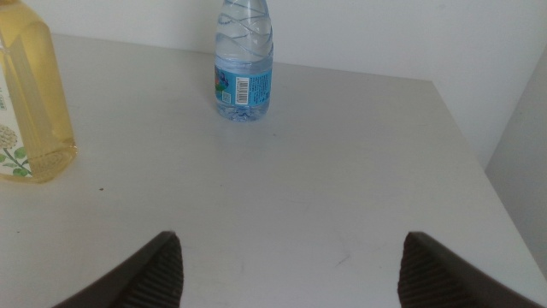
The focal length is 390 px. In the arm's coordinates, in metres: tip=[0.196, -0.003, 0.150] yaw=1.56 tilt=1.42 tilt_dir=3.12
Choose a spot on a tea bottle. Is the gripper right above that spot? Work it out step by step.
Tea bottle: pixel (27, 94)
Going straight down, the gripper lands: below the picture
Error right in the picture ≈ -0.193 m
Error up in the picture ≈ 0.191 m
Picture right, in the arm's axes = (cos(yaw), sin(yaw)) = (cos(1.56), sin(1.56)) = (0.011, 1.000)
Picture up, in the arm's axes = (-sin(yaw), cos(yaw)) = (-1.000, 0.011)
Move = error right * picture right + error up * picture up = -0.193 * (0.011, 1.000) + 0.191 * (-1.000, 0.011) = (-0.193, -0.191) m
Goal = tip + move = (0.196, -0.003) + (-0.193, -0.191) = (0.003, -0.194) m
Distance to move = sqrt((-0.193)^2 + (-0.191)^2) = 0.272 m
Lined up (within 0.02 m)? 0.272 >= 0.02, so no
